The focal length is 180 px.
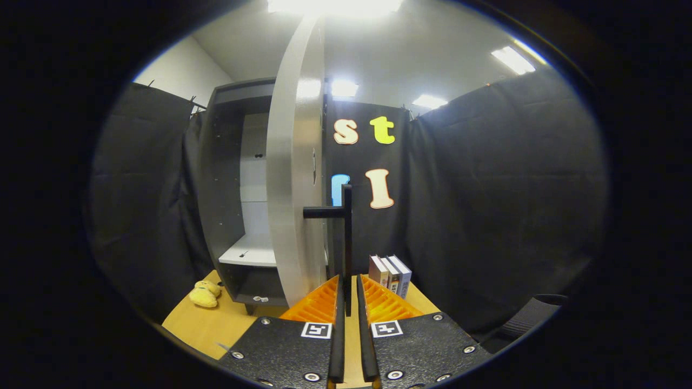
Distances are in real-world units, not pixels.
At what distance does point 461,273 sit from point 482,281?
0.166 meters

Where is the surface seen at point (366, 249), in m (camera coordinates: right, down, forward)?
(0.119, 0.413, 1.273)

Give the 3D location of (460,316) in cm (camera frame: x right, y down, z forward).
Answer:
(64.9, 78.1, 66.3)

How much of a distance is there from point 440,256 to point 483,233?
0.369 meters

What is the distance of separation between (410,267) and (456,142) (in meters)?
1.076

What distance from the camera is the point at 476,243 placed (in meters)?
0.727

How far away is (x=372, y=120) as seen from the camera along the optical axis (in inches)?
55.02

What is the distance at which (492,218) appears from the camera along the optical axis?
0.645 metres

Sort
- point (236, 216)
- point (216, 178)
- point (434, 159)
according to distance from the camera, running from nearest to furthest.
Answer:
point (216, 178), point (236, 216), point (434, 159)

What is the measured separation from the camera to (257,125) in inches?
25.91

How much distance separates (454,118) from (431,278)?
1.236m

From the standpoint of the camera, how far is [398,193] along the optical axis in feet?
4.396

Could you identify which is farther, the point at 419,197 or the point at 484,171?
the point at 419,197

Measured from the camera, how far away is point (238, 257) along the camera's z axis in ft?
1.489

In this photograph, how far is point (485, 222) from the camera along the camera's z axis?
689mm

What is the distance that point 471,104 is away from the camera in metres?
0.702

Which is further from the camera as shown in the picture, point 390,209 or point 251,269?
point 390,209

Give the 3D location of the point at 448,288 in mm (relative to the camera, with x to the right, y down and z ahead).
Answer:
(602, 611, 841)

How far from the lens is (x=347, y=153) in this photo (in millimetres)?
1326

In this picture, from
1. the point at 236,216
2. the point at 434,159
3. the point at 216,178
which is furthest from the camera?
the point at 434,159

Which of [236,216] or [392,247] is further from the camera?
[392,247]

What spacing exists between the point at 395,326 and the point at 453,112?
1289 mm

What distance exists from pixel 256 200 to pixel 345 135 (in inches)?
37.73
